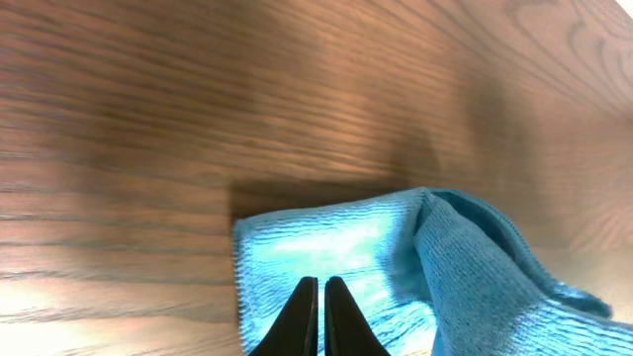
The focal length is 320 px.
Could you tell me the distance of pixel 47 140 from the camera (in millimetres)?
119

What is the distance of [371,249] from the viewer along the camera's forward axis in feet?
0.605

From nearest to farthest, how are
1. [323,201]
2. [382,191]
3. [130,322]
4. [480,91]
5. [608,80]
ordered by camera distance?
[130,322] < [323,201] < [382,191] < [480,91] < [608,80]

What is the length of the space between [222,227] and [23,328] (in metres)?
0.080

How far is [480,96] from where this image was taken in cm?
27.1

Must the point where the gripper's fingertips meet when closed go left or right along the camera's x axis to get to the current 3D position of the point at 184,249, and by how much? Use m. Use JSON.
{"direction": "left", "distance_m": 0.061}

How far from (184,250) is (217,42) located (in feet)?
0.324

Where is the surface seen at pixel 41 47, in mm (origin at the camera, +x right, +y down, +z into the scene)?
(-102, -48, 116)

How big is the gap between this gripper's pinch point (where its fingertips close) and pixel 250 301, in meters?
0.069

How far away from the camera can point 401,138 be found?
221 millimetres

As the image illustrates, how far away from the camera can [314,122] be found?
0.182m

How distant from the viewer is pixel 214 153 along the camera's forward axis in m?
0.153

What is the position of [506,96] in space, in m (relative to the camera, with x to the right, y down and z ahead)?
(0.174, -0.076, 0.295)

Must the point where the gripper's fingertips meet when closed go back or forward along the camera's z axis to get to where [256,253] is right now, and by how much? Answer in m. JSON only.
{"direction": "forward", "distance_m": 0.055}

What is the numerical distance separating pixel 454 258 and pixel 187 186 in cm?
13.6

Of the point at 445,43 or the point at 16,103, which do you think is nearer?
the point at 16,103

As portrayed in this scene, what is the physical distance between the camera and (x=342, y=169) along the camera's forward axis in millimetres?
196

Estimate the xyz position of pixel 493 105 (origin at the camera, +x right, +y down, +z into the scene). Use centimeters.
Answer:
(15.4, -6.5, 28.2)

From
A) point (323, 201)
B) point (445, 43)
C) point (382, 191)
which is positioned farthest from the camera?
point (445, 43)

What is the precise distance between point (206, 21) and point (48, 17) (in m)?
0.058

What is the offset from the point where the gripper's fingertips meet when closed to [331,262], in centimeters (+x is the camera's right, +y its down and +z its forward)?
(0.8, 1.2, 7.9)

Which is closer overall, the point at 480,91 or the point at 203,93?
the point at 203,93

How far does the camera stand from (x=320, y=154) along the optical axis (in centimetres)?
18.6

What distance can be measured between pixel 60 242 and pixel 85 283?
0.019m

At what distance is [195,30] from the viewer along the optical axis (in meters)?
0.145

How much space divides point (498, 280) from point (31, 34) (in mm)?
213
